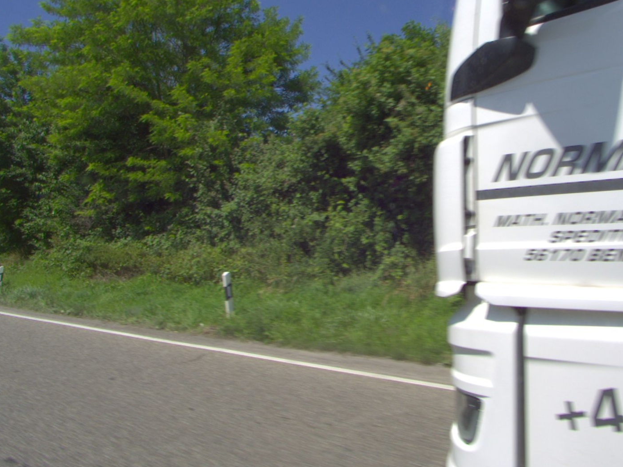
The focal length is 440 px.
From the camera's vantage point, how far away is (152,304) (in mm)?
9301

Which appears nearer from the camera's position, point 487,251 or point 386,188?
point 487,251

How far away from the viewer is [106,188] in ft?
55.9

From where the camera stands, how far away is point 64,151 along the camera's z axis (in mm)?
18777

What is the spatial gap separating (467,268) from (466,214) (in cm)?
132

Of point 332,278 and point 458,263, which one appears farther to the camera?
point 332,278

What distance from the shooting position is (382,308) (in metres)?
7.73

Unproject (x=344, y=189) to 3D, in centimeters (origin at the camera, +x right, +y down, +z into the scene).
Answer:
(88, -108, 1125)

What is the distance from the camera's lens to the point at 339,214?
37.1ft

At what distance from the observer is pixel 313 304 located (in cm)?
829

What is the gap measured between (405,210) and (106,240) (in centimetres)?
1170

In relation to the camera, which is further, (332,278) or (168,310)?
(332,278)

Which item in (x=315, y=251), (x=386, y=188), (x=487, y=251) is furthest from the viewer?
(x=315, y=251)

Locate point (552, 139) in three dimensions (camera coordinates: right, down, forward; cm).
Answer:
(68, -25, 118)

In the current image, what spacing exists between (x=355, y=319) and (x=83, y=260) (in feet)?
40.6

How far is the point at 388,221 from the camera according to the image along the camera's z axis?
10.2m

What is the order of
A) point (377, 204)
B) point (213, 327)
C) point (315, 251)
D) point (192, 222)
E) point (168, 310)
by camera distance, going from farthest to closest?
point (192, 222), point (315, 251), point (377, 204), point (168, 310), point (213, 327)

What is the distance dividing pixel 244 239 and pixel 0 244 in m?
16.9

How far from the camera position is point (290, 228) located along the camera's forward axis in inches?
449

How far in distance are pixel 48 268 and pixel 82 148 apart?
462 cm

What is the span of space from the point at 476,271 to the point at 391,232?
2.44 metres

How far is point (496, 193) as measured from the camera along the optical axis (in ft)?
27.4

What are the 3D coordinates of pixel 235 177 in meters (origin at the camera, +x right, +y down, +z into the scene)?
(-2.39, -1.72, 14.30)
